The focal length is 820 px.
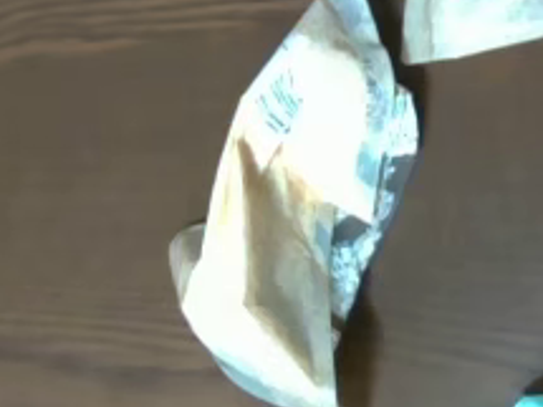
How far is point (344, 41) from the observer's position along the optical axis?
37.8cm

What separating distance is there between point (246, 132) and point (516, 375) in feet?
0.550

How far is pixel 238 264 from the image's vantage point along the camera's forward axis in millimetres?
371

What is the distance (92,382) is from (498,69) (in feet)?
0.965

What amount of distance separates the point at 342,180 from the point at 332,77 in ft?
0.171

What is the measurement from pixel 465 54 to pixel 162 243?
0.204m

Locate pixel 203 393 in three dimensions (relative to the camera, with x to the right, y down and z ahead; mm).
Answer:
(-37, 106, 453)

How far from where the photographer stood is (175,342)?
0.465 m

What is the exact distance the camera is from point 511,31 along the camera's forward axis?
1.176ft

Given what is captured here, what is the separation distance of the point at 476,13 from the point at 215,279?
0.164 m

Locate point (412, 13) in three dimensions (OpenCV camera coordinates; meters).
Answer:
(0.067, -0.088, 0.389)

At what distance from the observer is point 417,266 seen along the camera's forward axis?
0.396 metres

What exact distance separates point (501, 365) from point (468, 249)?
0.056 metres

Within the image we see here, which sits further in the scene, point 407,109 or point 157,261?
point 157,261

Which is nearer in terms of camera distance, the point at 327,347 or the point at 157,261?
the point at 327,347

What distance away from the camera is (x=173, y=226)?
1.549 feet

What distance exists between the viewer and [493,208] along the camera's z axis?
38.1 centimetres

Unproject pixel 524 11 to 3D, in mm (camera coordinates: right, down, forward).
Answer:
(108, -82, 351)

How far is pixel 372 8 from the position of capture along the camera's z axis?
421mm

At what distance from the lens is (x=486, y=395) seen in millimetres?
374
